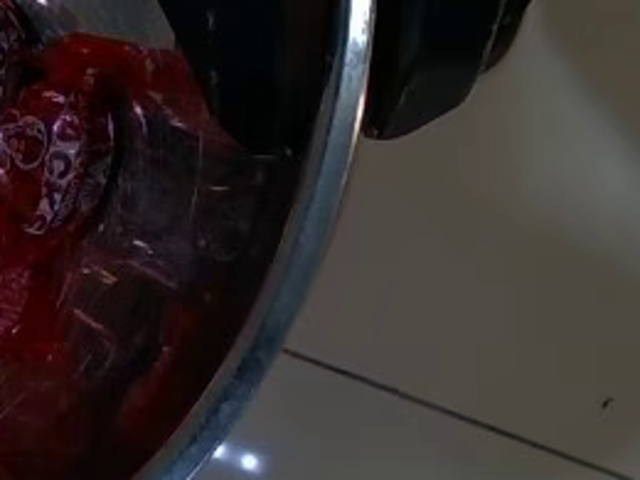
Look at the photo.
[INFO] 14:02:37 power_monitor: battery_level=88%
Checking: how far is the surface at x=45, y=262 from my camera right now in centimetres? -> About 15.1 cm
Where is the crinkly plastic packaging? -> It is inside the round container with the metal rim.
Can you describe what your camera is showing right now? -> A round container with a shiny metal rim fills the left side of the view, holding crinkly red and clear plastic packaging. Two black gripper fingers come in from the top, on either side of the rim. The rest of the view is a pale, smooth surface with a thin dark line across it.
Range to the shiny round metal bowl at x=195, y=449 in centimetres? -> About 10.4 cm
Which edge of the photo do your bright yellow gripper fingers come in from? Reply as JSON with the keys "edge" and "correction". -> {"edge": "top", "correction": "The gripper fingers are black, not bright yellow."}
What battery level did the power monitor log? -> The power monitor logged a battery level of 88%.
